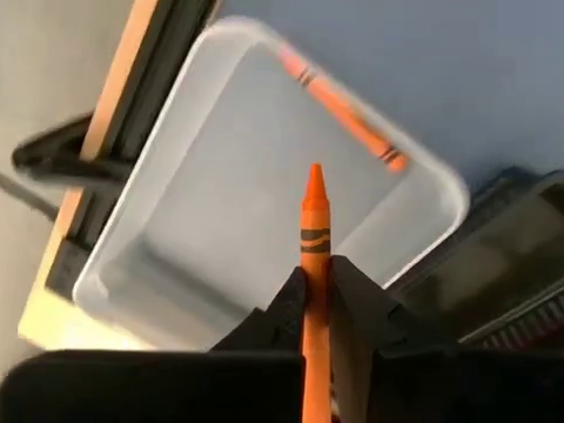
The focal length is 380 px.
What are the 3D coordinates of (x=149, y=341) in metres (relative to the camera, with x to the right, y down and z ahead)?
(-0.079, 0.078, 0.225)

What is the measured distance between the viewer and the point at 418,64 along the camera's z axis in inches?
7.38

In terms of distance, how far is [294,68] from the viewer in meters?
0.198

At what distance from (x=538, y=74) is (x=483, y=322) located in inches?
6.10

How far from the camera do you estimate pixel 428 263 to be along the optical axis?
226mm

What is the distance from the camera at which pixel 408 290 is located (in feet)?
0.812

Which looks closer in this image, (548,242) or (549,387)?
(549,387)

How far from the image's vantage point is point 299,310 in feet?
0.240

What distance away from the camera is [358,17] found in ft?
0.600

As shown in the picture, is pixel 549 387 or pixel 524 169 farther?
pixel 524 169

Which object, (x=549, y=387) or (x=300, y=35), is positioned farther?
(x=300, y=35)

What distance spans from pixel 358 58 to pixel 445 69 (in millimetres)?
42

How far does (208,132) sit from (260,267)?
0.319 feet

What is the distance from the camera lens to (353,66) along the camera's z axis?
19.4 cm

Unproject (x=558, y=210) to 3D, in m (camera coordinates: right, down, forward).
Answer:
(0.149, 0.000, 0.206)

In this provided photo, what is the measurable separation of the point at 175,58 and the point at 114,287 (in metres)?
0.140

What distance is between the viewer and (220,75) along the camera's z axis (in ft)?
0.651

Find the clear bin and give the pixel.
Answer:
[247,187]
